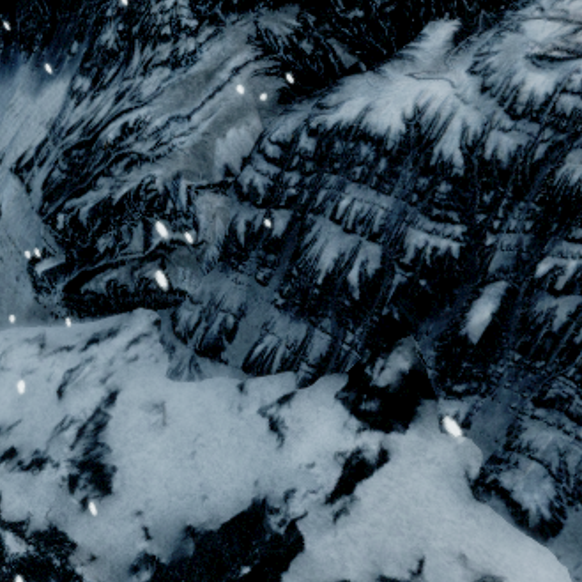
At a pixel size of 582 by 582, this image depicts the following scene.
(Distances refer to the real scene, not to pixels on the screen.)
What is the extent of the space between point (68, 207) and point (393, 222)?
2.83 metres

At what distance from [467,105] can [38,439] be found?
382 centimetres

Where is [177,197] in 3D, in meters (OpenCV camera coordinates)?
(-0.87, -0.70, 4.21)

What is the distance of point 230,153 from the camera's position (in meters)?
4.21

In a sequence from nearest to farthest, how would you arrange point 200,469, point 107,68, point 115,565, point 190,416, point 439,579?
point 439,579 → point 115,565 → point 200,469 → point 190,416 → point 107,68

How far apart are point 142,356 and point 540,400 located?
2.84 meters

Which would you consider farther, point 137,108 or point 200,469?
point 137,108

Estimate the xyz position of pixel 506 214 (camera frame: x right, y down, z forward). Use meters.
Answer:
(1.13, -0.40, 3.25)

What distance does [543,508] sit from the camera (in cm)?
315

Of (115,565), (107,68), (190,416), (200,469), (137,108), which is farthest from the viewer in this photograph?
(107,68)

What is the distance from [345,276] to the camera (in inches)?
144

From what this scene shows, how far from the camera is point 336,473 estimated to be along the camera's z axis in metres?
3.47

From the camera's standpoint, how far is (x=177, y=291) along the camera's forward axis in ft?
14.5

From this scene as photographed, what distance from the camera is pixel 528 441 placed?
3244 mm

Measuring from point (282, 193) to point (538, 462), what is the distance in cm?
224

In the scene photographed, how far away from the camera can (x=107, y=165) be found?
4.64 metres

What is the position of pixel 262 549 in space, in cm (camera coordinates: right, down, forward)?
(-18, 149, 322)

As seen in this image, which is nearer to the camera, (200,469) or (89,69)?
(200,469)

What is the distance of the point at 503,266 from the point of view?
3289mm

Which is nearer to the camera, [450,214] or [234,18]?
[450,214]

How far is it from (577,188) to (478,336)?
892 millimetres

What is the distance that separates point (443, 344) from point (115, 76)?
352cm

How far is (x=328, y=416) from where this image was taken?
3.67 meters
